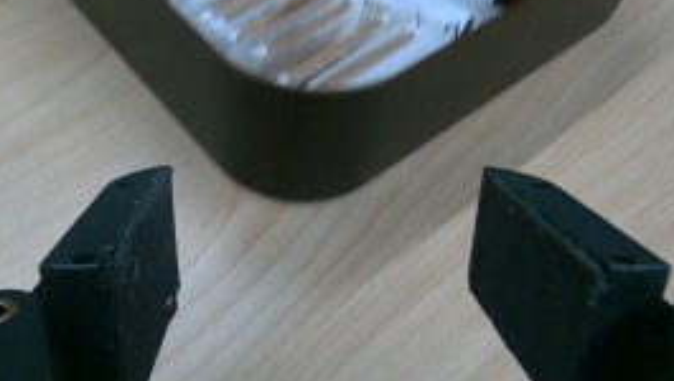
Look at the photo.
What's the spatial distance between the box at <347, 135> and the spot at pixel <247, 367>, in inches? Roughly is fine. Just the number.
3
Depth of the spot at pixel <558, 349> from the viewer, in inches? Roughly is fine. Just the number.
3
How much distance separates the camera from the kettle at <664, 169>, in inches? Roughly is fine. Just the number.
not in the image
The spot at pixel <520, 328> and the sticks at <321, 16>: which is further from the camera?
sticks at <321, 16>
